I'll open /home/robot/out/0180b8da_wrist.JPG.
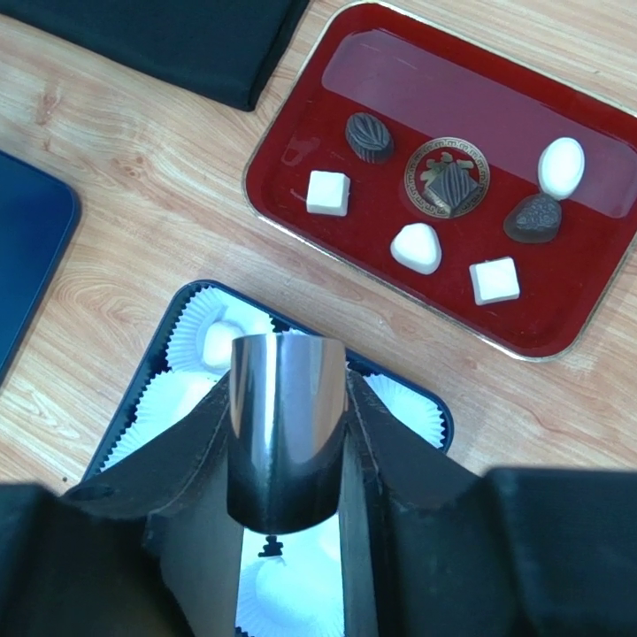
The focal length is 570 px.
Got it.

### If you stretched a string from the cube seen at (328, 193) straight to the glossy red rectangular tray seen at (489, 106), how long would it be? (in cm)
12.2 cm

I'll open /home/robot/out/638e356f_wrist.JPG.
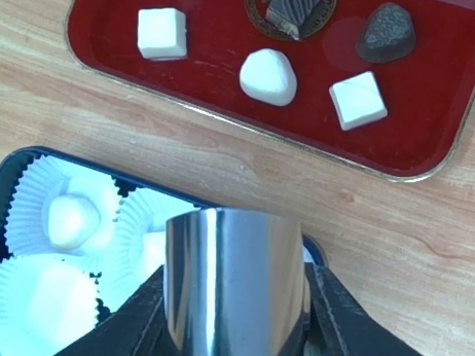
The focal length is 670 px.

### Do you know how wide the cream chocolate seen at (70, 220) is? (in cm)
3.4 cm

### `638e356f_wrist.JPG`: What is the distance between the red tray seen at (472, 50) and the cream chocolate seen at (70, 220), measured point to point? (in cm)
25.0 cm

